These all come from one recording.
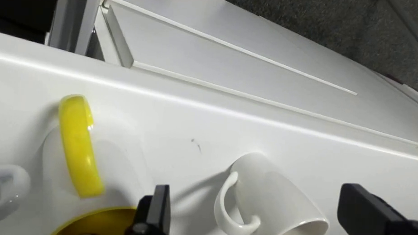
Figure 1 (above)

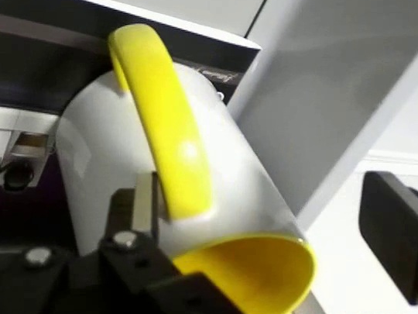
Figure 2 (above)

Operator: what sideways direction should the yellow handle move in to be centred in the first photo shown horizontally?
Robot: Right
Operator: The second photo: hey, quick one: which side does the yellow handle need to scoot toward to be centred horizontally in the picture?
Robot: Right
